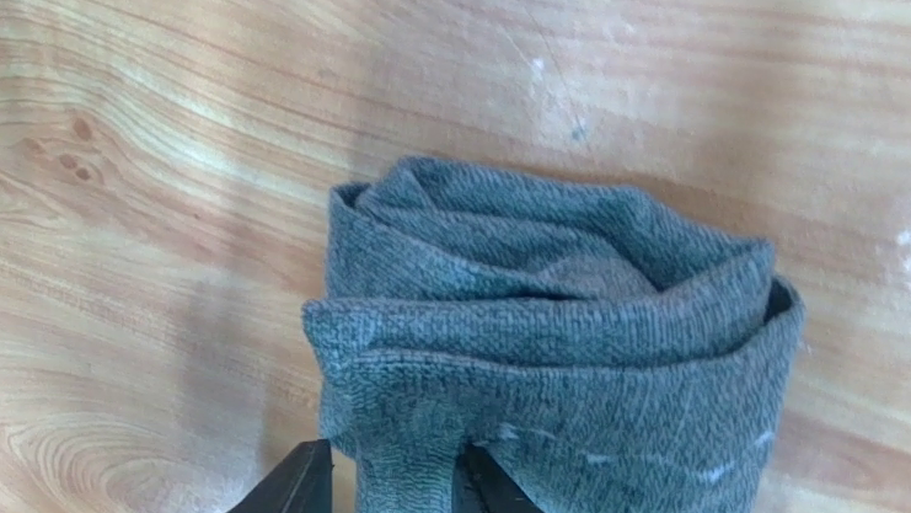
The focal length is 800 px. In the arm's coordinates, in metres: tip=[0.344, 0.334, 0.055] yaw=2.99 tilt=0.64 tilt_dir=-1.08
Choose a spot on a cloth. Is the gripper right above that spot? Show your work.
Cloth: at (551, 326)
Where the gripper would land: (401, 447)
Offset right in the picture: about 0.027 m
Offset up in the picture: about 0.027 m
Picture right, in the arm's axes = (cos(yaw), sin(yaw)) = (cos(2.99), sin(2.99)) = (-0.989, 0.151)
Picture up, in the arm's axes = (-sin(yaw), cos(yaw)) = (-0.151, -0.989)
Move = offset right * picture right + offset up * picture up = 0.027 * (-0.989, 0.151) + 0.027 * (-0.151, -0.989) = (-0.031, -0.023) m
Target = tip + move = (0.344, 0.334) + (-0.031, -0.023) = (0.313, 0.311) m
Distance to move = sqrt((-0.031)^2 + (-0.023)^2) = 0.039 m
Lined up (within 0.02 m)? 0.039 >= 0.02, so no
